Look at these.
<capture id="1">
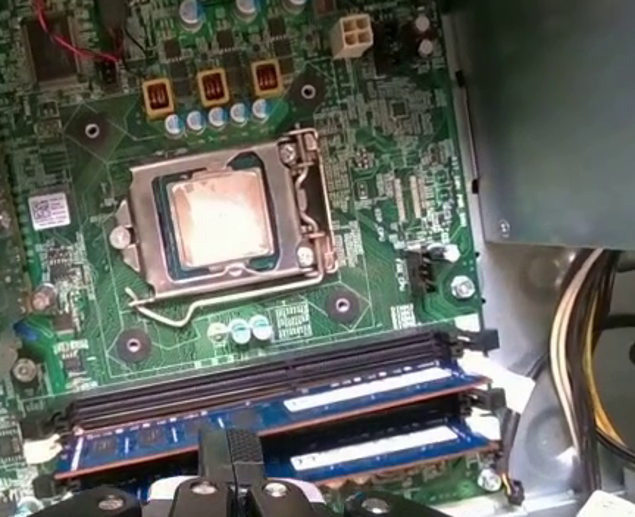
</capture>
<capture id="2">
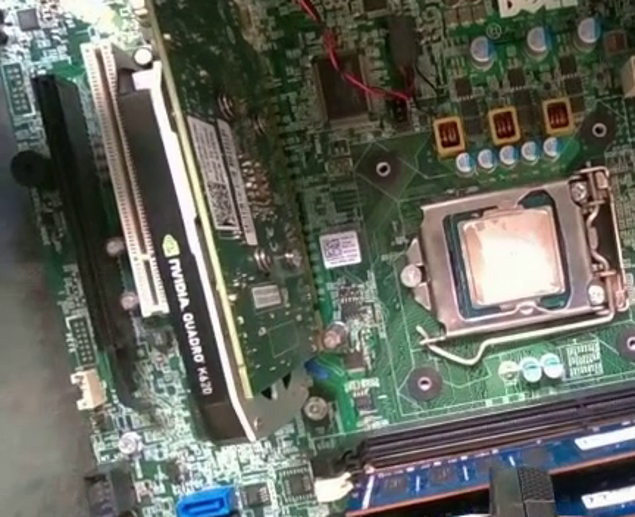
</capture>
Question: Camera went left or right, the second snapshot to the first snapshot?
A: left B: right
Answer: B

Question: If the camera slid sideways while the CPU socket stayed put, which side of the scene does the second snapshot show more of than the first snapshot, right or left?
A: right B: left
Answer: B

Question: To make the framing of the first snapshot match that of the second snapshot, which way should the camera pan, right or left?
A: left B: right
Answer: A

